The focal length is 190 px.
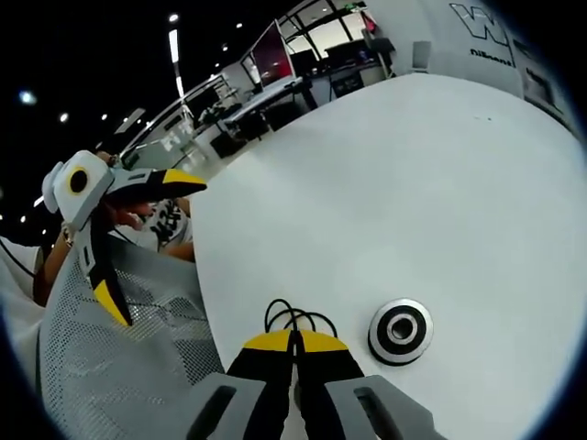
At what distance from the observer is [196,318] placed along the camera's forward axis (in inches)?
7.76

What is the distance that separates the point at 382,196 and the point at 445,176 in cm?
8.7

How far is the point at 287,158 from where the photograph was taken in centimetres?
34.6

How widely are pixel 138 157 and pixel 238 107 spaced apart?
513.8cm

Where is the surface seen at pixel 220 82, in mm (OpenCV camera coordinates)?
(-1932, -3905, 3566)

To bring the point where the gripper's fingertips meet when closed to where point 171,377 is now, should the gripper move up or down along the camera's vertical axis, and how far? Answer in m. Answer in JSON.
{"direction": "down", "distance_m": 0.076}

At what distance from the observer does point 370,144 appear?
0.267 meters

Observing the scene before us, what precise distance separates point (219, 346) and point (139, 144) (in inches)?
227.14

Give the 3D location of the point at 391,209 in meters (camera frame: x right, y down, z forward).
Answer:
(0.095, -0.024, 0.175)

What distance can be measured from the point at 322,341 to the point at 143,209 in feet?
0.796

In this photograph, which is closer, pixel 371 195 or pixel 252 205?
pixel 371 195

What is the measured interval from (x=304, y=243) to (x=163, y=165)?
215.83 inches

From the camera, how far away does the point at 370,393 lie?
0.048 m

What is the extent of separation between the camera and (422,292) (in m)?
0.116

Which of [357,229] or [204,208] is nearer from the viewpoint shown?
[357,229]

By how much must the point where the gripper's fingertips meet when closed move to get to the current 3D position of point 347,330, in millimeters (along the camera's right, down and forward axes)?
(33, 8, 0)

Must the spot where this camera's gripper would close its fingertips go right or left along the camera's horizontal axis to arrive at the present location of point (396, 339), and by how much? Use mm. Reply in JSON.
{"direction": "right", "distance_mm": 55}

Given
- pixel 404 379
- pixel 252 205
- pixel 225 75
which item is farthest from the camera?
pixel 225 75

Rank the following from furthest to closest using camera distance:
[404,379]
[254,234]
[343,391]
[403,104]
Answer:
[403,104]
[254,234]
[404,379]
[343,391]

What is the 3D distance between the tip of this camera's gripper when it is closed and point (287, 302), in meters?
0.037

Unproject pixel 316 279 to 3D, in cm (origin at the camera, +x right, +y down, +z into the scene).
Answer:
(1.8, 3.9, 16.4)

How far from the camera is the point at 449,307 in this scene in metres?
0.099

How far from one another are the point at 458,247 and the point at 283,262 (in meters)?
0.164

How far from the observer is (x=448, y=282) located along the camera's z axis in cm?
11.0

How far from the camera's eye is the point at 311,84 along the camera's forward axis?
573mm

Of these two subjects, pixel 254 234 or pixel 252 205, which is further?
pixel 252 205

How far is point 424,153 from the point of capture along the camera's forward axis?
0.672 feet
